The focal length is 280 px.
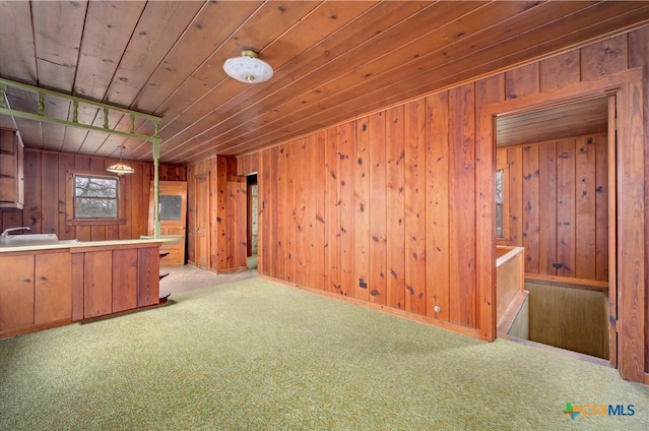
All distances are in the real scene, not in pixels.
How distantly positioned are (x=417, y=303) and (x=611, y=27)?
8.45ft

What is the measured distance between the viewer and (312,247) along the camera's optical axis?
13.6ft

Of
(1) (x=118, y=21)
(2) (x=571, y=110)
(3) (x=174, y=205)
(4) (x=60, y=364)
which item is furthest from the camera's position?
(3) (x=174, y=205)

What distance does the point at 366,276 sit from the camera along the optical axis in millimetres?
3421

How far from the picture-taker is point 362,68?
2.30 metres

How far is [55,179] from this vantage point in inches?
212

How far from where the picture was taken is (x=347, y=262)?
12.0ft

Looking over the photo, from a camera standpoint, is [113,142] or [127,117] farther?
[113,142]

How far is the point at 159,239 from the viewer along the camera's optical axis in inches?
135

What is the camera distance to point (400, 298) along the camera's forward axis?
121 inches

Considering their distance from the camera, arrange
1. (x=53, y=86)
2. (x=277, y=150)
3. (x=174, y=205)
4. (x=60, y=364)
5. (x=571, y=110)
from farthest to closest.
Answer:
(x=174, y=205) > (x=277, y=150) > (x=571, y=110) > (x=53, y=86) > (x=60, y=364)

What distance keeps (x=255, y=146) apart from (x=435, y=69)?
3353 millimetres

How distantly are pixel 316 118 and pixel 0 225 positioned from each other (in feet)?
18.9

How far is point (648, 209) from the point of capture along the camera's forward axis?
6.02ft

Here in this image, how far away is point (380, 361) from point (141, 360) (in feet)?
5.92

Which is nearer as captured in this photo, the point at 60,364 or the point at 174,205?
the point at 60,364

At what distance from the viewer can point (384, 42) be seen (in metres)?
1.93

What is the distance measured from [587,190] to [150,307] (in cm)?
625

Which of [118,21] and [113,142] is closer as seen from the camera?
[118,21]

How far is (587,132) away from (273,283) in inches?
207

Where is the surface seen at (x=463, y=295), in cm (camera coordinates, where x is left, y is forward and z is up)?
(-131, 261, -75)

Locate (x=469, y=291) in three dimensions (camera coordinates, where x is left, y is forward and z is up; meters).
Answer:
(-1.35, 2.57, -0.70)

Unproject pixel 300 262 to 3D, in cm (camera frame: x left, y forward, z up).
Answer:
(38, 433, -74)
